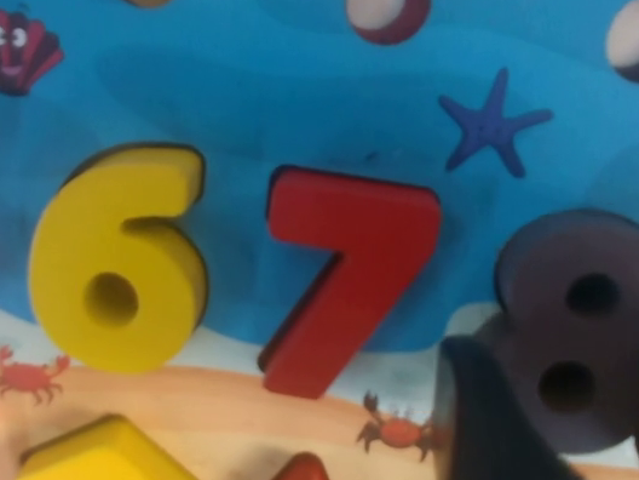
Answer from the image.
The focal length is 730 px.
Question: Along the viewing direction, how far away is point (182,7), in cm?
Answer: ~11.5 centimetres

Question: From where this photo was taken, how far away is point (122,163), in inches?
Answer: ~4.6 inches

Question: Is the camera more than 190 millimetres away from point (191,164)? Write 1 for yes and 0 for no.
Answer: 0

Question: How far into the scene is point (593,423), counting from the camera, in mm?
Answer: ~126 millimetres

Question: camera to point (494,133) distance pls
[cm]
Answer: ~11.8 centimetres

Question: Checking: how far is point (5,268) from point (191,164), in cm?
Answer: ~4.3 centimetres

